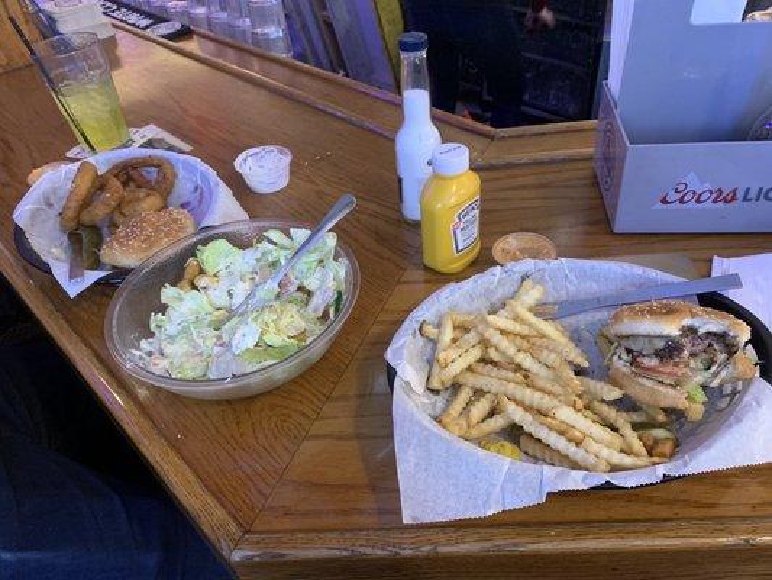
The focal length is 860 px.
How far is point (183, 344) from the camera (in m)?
0.688
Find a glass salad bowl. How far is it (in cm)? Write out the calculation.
Pixel: (171, 271)
Opposite edges: (105, 321), (351, 309)
Span in pixels = sqrt((351 - 105)**2 + (321 - 309)**2) = 246 px
True span ~ 20.5 cm
Distance = focal length * true span / span in pixels = 860 * 20.5 / 246 = 71.7 cm
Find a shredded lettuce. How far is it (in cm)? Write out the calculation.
Pixel: (255, 331)
Opposite edges: (139, 360), (341, 260)
Span in pixels = sqrt((341 - 139)**2 + (360 - 260)**2) = 225 px
True span ~ 18.4 cm
Distance = focal length * true span / span in pixels = 860 * 18.4 / 225 = 70.3 cm
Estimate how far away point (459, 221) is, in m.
0.714
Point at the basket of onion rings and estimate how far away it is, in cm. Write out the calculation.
Pixel: (118, 210)
Opposite edges: (16, 237), (225, 184)
Span in pixels = sqrt((225 - 16)**2 + (237 - 184)**2) = 216 px
True span ~ 21.0 cm
Distance = focal length * true span / span in pixels = 860 * 21.0 / 216 = 83.6 cm
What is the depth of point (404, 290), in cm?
74.4
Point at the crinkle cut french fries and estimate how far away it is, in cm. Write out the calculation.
Pixel: (536, 392)
Opposite edges: (420, 325), (661, 461)
Span in pixels = sqrt((661 - 420)**2 + (461 - 325)**2) = 277 px
True span ~ 19.6 cm
Distance = focal length * true span / span in pixels = 860 * 19.6 / 277 = 60.9 cm
